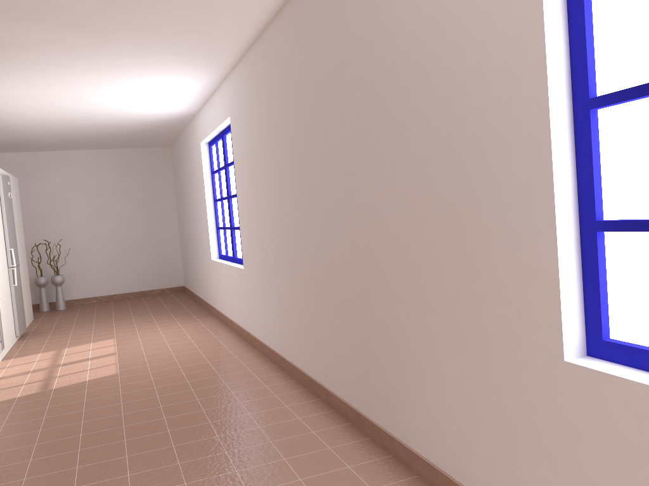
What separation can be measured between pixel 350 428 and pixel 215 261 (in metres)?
3.99

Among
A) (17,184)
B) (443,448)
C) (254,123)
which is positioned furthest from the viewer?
(17,184)

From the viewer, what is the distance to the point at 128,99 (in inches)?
227

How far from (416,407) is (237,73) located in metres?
3.39

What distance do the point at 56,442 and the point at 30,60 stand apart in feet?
9.12

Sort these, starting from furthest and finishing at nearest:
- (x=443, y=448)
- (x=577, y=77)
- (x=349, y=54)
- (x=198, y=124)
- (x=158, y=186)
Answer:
(x=158, y=186) → (x=198, y=124) → (x=349, y=54) → (x=443, y=448) → (x=577, y=77)

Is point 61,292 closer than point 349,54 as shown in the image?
No

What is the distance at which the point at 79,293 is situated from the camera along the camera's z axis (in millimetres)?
9129

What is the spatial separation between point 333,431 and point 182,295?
660 cm

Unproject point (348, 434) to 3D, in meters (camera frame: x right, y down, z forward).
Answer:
(0.13, 1.02, 2.98)

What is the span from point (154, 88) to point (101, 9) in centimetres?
209

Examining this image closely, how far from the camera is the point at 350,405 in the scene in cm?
313

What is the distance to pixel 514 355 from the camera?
1803mm

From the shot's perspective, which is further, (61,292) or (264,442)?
(61,292)

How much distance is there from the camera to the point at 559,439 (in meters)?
1.66

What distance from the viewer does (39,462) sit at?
9.69 ft

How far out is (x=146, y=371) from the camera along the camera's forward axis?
4.60 m

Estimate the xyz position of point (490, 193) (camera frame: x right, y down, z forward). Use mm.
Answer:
(542, -163, 1839)

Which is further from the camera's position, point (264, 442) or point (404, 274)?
point (264, 442)

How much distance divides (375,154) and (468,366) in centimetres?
104

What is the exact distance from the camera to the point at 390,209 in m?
2.49

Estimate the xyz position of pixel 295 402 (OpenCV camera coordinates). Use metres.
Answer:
(-0.18, 1.01, 3.56)

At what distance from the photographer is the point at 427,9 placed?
6.79ft
